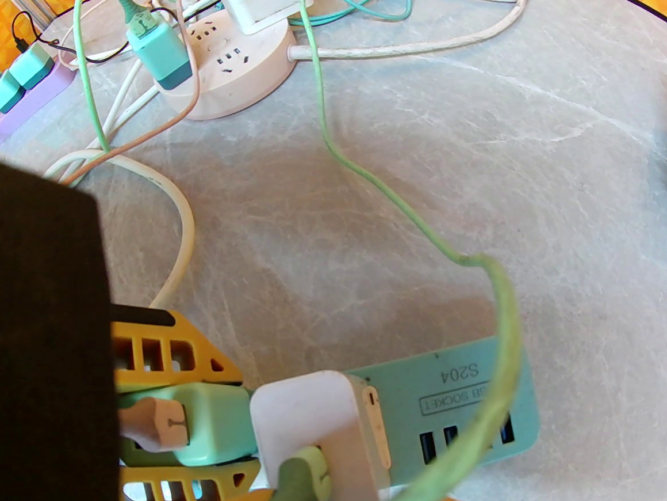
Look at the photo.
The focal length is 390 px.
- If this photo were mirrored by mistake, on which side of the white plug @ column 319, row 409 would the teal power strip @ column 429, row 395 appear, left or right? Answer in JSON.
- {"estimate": "left"}
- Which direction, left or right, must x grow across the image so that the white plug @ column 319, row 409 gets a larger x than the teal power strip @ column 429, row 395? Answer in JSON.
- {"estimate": "left"}
